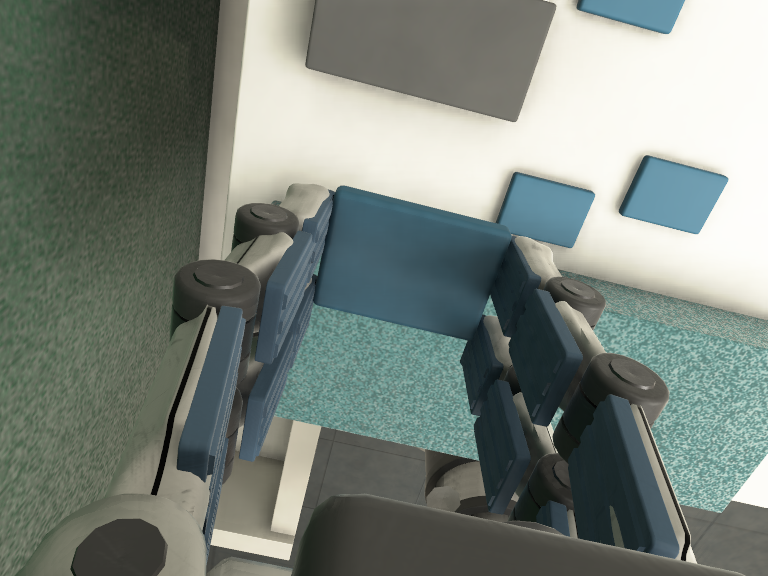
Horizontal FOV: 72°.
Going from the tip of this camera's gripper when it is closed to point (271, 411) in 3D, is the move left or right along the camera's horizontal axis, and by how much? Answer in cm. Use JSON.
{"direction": "left", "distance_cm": 3.1}

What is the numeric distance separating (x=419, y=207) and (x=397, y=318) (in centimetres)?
3.5

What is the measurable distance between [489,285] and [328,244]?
49 millimetres

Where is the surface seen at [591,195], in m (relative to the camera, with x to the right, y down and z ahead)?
(0.127, -0.056, 0.325)

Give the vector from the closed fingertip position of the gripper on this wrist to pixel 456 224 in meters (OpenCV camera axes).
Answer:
(0.015, -0.025, 0.000)

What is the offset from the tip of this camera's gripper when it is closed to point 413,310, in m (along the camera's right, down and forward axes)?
(0.004, 0.000, 0.013)

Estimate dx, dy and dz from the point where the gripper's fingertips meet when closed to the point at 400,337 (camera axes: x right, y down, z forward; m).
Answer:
(0.005, 0.023, 0.179)

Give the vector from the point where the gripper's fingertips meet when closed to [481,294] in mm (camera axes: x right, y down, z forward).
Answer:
(24, -5, 10)

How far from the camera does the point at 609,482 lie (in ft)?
0.28

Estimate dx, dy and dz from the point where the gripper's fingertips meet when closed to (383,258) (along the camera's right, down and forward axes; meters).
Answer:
(-0.005, -0.016, 0.006)

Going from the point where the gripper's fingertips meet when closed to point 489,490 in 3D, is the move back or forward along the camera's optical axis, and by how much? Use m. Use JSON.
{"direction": "back", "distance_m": 0.024}

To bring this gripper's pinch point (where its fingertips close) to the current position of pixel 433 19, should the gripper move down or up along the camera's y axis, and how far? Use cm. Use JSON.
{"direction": "up", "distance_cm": 14.5}

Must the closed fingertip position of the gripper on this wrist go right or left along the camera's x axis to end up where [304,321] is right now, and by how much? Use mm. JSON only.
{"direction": "left", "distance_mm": 28}

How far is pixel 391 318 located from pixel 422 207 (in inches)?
1.41

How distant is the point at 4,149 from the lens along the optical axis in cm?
40.8

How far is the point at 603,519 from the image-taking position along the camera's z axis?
0.264ft

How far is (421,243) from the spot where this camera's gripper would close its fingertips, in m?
0.02

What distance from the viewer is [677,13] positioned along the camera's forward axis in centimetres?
27.9

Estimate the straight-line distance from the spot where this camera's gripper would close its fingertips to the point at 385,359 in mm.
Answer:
191

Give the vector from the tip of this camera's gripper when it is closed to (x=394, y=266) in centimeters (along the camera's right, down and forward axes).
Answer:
(-0.2, -1.3, 0.7)
